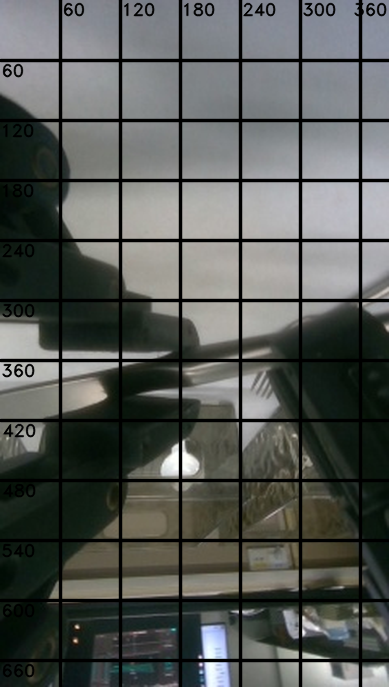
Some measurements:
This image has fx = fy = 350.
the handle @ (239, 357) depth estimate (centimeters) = 8.1
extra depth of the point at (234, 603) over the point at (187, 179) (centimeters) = 92.2
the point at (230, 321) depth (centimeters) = 21.2
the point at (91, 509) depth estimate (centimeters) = 6.2
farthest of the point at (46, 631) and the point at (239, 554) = point at (239, 554)
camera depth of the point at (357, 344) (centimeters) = 7.9
